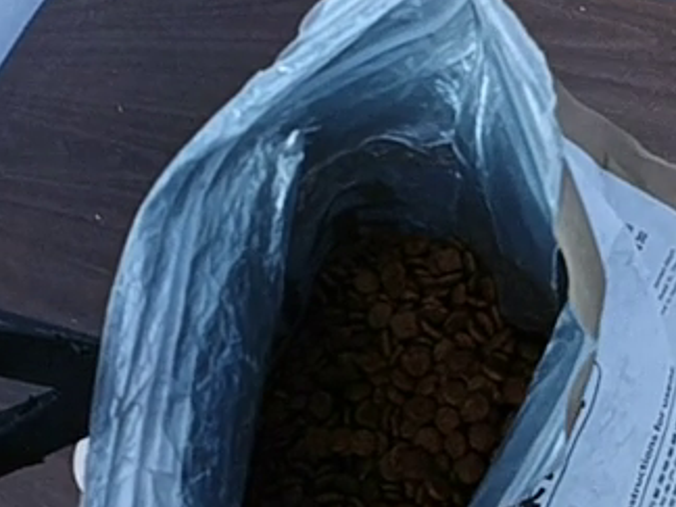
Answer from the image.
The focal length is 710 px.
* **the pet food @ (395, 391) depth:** 20.0cm
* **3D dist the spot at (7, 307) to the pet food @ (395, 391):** 46.1cm
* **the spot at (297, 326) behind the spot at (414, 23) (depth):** 8.7cm
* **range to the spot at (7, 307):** 55.3cm
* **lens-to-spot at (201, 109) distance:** 56.9cm
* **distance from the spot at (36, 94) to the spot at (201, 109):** 22.2cm
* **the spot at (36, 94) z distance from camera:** 66.7cm
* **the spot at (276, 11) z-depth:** 59.3cm
